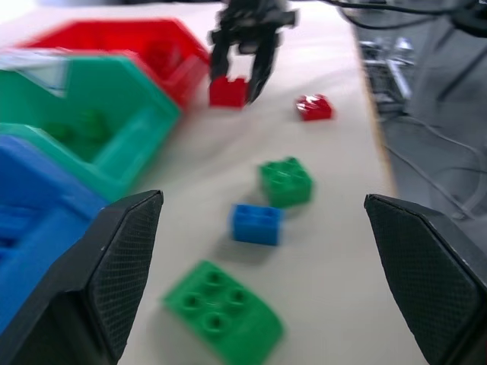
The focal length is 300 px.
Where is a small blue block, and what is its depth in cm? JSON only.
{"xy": [256, 224], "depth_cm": 19.0}
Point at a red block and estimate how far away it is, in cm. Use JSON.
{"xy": [313, 108], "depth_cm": 30.6}
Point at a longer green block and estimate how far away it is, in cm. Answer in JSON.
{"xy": [103, 129], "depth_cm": 28.6}
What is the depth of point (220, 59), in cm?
31.3
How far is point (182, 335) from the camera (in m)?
0.156
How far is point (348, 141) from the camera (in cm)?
27.8
